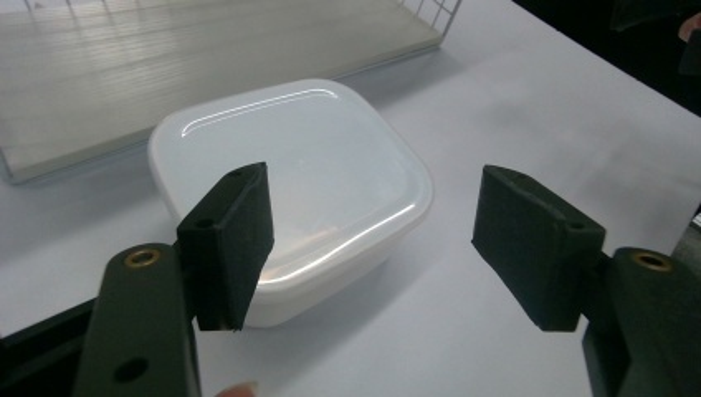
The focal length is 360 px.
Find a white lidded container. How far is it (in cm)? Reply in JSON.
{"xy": [290, 186], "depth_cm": 16.9}
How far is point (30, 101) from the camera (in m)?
0.222
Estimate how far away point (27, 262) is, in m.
0.182
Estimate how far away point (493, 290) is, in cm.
23.5
